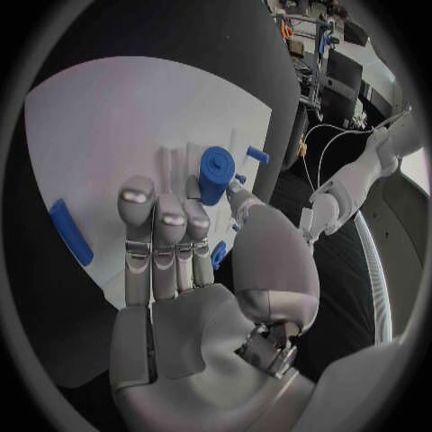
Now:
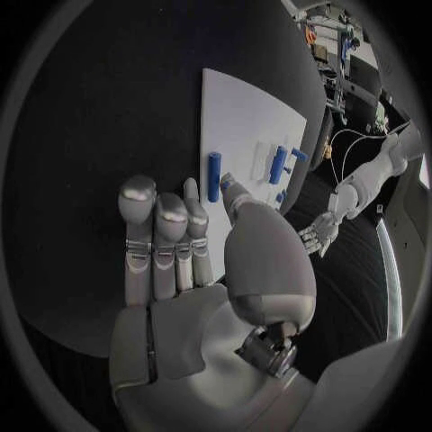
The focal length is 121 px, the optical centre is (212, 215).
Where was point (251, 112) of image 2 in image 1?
[125, 109]
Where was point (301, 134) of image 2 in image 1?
[265, 130]
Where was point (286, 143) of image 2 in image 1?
[235, 143]
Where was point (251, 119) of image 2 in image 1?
[129, 120]
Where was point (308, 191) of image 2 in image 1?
[283, 189]
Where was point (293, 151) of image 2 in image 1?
[249, 153]
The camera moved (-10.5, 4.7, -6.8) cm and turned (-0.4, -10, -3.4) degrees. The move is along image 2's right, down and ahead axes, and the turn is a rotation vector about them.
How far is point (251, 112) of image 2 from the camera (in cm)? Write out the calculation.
Same point in image 1: (125, 109)
Lens distortion: too large to triangulate
Depth by eye ≈ 14.2 cm
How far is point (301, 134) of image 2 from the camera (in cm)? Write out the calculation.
Same point in image 1: (265, 130)
Lens distortion: too large to triangulate
Depth by eye ≈ 28.4 cm
